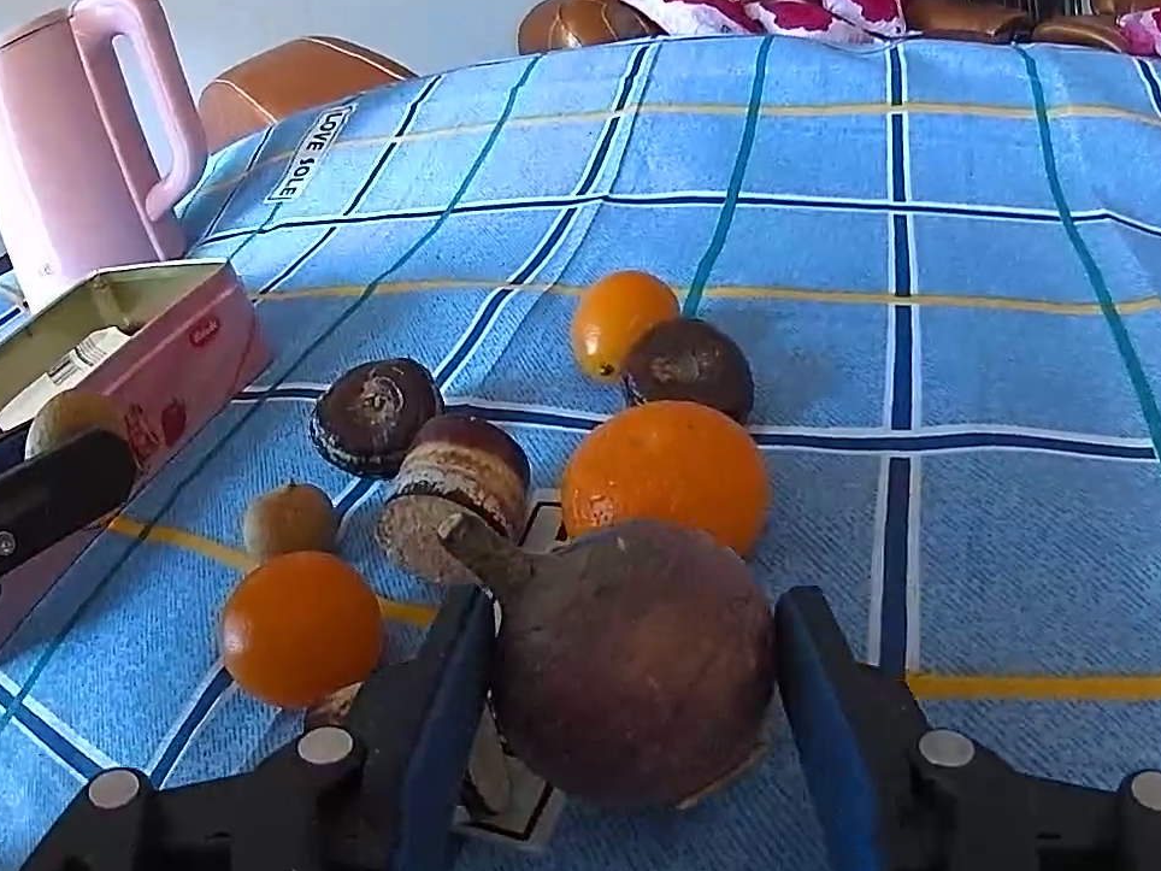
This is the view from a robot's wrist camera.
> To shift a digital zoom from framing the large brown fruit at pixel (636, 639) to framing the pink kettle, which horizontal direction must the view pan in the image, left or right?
left
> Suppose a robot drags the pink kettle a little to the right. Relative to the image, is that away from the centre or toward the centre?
toward the centre
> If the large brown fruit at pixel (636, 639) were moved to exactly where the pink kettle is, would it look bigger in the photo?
no
